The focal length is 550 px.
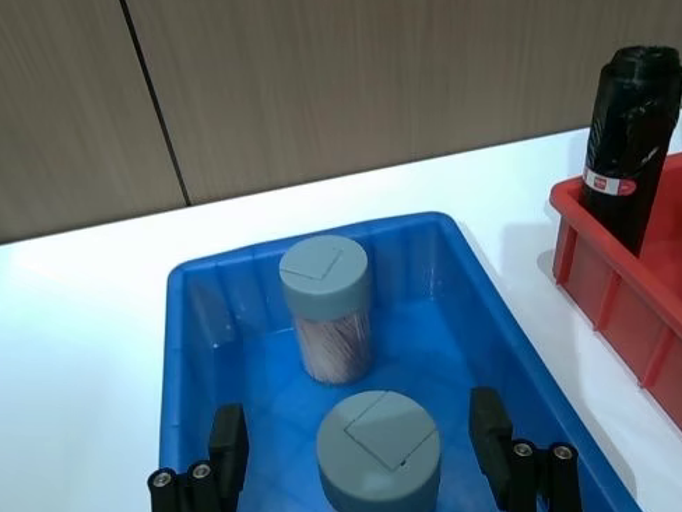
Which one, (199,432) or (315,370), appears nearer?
(199,432)

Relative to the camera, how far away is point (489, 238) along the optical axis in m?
0.436

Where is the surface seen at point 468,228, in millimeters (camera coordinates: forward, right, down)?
(447, 104, -22)

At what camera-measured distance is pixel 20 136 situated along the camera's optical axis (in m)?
0.438

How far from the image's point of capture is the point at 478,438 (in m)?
0.162

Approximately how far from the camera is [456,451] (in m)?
0.294

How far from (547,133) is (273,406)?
0.401 m

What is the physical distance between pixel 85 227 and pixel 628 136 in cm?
44.3

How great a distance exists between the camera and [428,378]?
0.331 meters

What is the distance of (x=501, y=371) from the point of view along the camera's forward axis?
11.00 inches

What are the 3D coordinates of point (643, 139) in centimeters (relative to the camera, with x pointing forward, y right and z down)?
(28.8, 16.0, -6.2)

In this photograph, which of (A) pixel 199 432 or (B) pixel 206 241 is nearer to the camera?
(A) pixel 199 432

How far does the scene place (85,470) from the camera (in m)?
0.310

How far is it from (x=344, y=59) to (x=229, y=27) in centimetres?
9.8

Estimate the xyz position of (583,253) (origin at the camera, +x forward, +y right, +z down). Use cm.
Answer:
(35.0, 15.4, -0.1)

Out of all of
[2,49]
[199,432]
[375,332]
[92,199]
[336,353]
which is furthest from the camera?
[92,199]

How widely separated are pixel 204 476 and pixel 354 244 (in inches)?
6.79

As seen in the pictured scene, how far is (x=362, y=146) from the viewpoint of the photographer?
51.6 centimetres

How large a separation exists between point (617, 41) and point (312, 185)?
0.317 metres

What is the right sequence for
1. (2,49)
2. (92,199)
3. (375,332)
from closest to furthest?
(375,332) < (2,49) < (92,199)

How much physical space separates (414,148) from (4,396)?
390 mm

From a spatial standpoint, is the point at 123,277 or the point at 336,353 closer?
the point at 336,353

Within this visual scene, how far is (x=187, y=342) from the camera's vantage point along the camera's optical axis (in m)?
0.291
